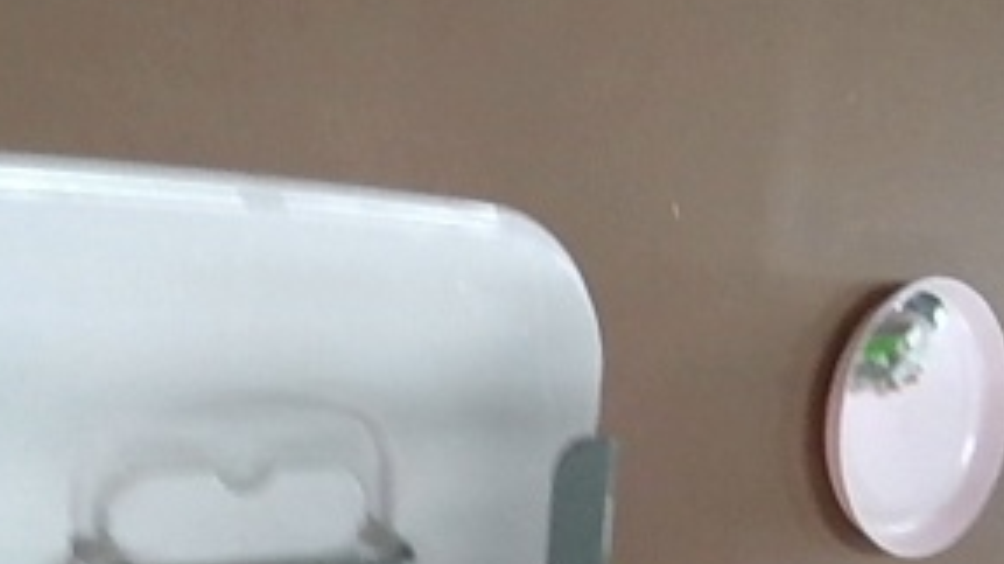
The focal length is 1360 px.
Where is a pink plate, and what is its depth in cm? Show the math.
Position in the image: (925, 394)
Endpoints: (902, 555), (936, 277)
Apparent size = √((936 - 902)² + (555 - 277)²) = 280 px
Actual size ≈ 18.3 cm
Distance = focal length · actual size / apparent size = 1360 · 18.3 / 280 = 88.9 cm
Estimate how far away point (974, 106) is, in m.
0.898
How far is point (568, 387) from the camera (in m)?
0.535
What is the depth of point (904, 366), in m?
0.867
